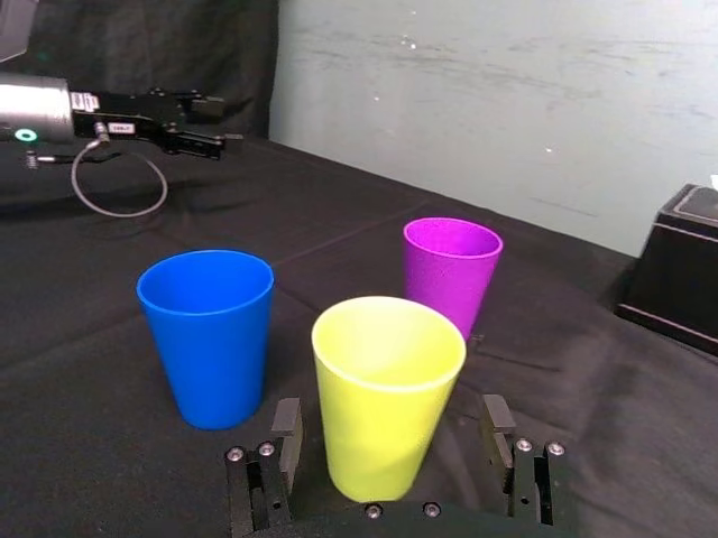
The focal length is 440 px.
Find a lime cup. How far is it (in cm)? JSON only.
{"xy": [388, 392], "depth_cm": 15.5}
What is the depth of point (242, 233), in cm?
45.8
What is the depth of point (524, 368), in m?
0.30
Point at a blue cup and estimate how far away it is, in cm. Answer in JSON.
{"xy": [208, 336], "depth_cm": 19.7}
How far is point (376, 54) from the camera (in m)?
0.94
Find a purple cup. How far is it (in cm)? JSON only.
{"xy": [451, 276], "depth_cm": 26.5}
